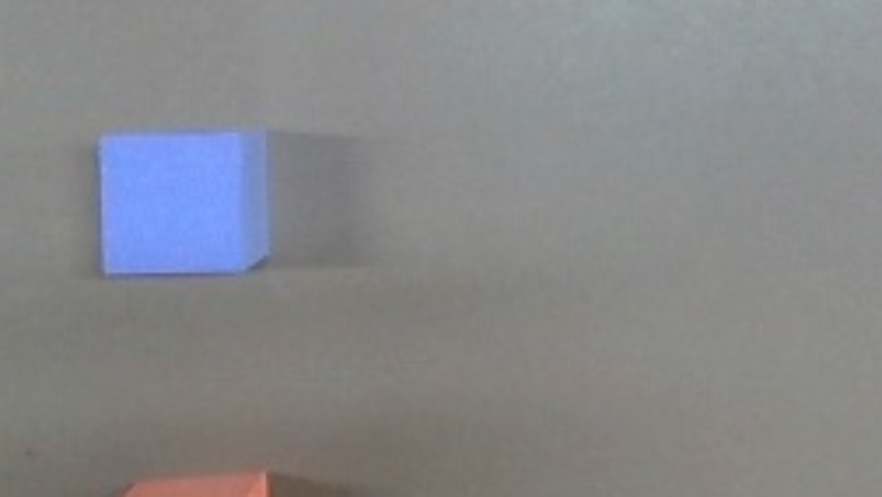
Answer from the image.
the blue block breadth ... 69mm
the blue block z-depth ... 578mm
